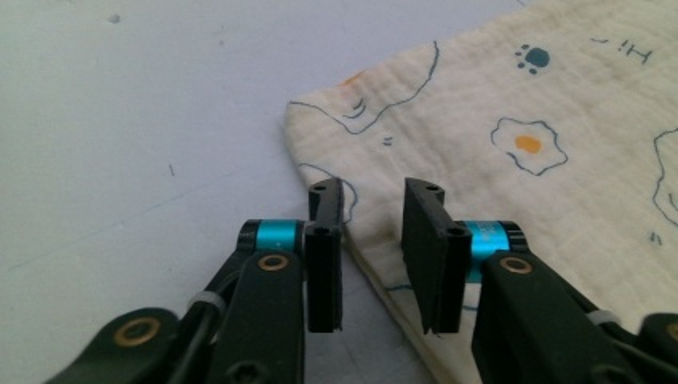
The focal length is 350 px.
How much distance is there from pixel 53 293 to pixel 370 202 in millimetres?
98

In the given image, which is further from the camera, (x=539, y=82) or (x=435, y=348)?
(x=539, y=82)

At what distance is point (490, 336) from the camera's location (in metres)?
0.067

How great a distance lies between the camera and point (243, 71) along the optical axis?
5.93 inches

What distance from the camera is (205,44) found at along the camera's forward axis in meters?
0.160

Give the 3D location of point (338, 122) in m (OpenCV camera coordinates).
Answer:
(0.000, -0.027, 0.137)

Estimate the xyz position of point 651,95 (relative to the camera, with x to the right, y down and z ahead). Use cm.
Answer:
(13.4, -4.2, 14.8)

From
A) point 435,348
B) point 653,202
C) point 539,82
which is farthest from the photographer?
point 539,82

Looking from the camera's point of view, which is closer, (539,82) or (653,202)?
(653,202)

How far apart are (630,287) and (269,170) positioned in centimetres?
12.2

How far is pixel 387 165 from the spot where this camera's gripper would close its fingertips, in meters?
0.023

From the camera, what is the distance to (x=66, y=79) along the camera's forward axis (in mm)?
147

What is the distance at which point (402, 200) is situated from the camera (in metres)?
0.114

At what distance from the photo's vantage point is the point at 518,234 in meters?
0.078

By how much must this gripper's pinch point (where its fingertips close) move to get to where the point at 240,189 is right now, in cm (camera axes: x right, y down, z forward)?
(-4.4, -0.8, 0.7)

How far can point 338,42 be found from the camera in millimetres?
162

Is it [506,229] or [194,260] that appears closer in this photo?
[506,229]

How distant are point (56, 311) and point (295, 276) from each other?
0.269 ft

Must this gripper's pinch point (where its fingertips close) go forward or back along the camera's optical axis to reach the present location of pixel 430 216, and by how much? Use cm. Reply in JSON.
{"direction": "back", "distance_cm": 3.8}

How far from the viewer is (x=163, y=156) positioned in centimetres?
12.7

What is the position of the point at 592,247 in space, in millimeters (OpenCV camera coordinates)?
(82, 18, 112)

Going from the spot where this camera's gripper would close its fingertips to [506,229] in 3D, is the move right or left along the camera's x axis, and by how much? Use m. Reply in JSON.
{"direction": "right", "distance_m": 0.028}

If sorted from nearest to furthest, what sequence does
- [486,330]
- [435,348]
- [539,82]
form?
[486,330] < [435,348] < [539,82]

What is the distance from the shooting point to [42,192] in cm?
11.8

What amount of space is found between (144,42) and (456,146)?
14.7 centimetres

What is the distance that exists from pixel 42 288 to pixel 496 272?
12.4 centimetres
